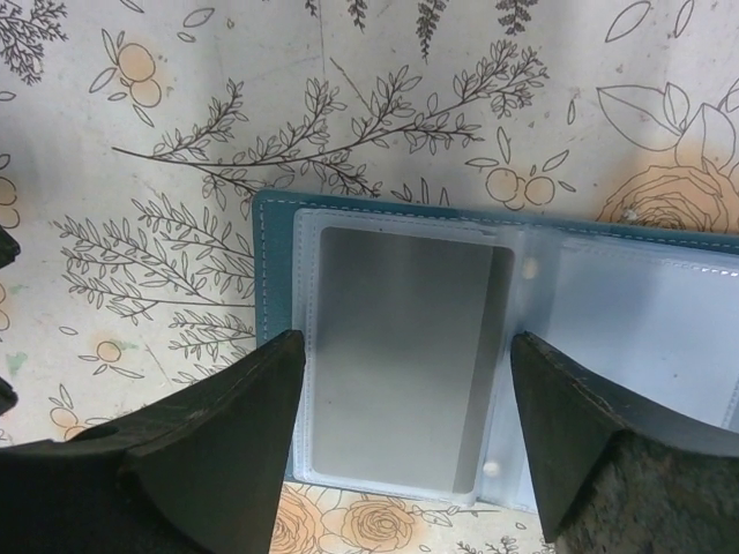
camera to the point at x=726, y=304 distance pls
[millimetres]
roughly 133 millimetres
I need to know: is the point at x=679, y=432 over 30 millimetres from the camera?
yep
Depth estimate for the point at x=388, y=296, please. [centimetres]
roughly 14.7 centimetres
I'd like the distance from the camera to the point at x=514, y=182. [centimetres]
roughly 13.5 centimetres
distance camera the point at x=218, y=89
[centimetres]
roughly 13.9 centimetres
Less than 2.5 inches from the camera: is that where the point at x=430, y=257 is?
nope
